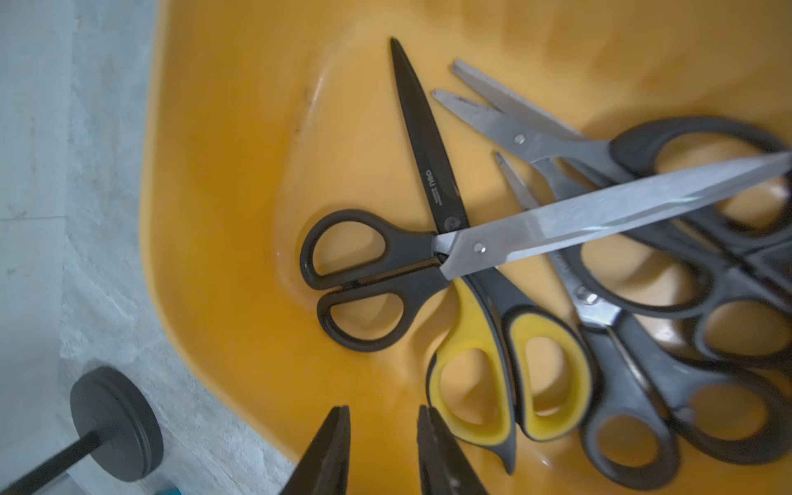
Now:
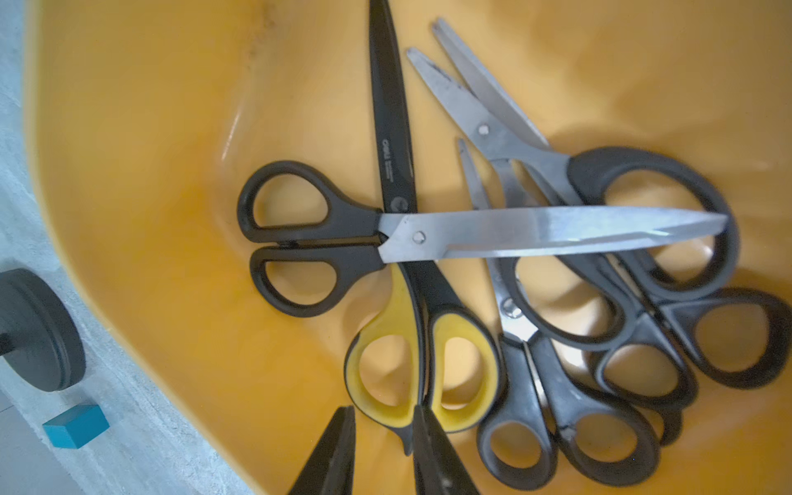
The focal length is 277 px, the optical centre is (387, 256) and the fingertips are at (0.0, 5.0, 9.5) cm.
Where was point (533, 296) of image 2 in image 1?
[606, 278]
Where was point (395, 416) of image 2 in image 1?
[488, 434]
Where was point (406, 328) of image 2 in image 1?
[482, 339]
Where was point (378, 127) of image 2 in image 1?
[419, 161]
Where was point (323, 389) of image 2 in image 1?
[412, 421]
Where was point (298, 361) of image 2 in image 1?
[379, 396]
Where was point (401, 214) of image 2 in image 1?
[456, 231]
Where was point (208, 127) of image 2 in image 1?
[266, 197]
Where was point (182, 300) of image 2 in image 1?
[268, 356]
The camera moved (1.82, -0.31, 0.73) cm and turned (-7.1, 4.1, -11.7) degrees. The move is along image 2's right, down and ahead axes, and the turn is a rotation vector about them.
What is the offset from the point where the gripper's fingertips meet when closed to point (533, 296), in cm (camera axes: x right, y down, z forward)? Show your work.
Same point in image 1: (606, 278)
Lens distortion: small
With the camera's turn undone = (606, 278) rotated by (7.1, -4.1, 11.7) degrees = (568, 283)
Shift in x = 568 - 533 = 35 px
Pixels from centre = 568 - 387 = 181 px
Depth = (focal length × move right - pixels from centre × move ahead) / shift = (277 × 1.82 - 181 × 0.73) / 35 = (504.14 - 132.13) / 35 = 372.01 / 35 = 10.6 cm
Right of the camera = (x - centre x) × depth / focal length = (533 - 387) × 10.6 / 277 = 5.6 cm
Down from the camera = (y - centre y) × depth / focal length = (296 - 256) × 10.6 / 277 = 1.5 cm
Offset = (right, down, depth) - fingertips = (5.6, 1.5, 10.6) - (0.0, 5.0, 9.5) = (5.6, -3.5, 1.1) cm
Between the fingers? no
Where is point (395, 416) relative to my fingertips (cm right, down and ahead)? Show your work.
Same point in image 1: (488, 434)
Lens distortion: small, but non-square pixels can throw off triangulation
Estimated depth ≈ 13.0 cm
Right of the camera ≈ 0.4 cm
Down from the camera ≈ 7.0 cm
Offset = (right, down, depth) - fingertips = (0.4, 7.0, 13.0) - (0.0, 5.0, 9.5) = (0.4, 2.0, 3.5) cm
Between the fingers? no
